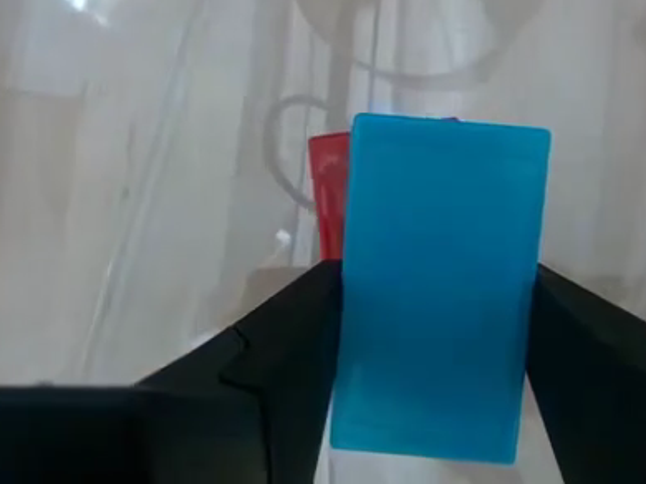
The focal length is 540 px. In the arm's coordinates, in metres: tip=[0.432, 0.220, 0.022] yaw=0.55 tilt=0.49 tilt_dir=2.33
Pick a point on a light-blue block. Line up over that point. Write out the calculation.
Light-blue block: at (443, 285)
Where the gripper would land: (427, 284)
Gap right in the picture ≈ 0.003 m
Gap up in the picture ≈ 0.001 m
Picture right, in the arm's axes = (cos(yaw), sin(yaw)) = (cos(0.55), sin(0.55)) = (0.853, 0.523)
Picture up, in the arm's axes = (-sin(yaw), cos(yaw)) = (-0.523, 0.853)
Move = gap right × picture right + gap up × picture up = 0.003 × (0.853, 0.523) + 0.001 × (-0.523, 0.853) = (0.002, 0.002) m
Target = tip + move = (0.432, 0.220) + (0.002, 0.002) = (0.434, 0.222) m
Length of the move = √(0.002² + 0.002²) = 0.003 m
Lined up already (within 0.02 m)? 0.003 < 0.02, so yes
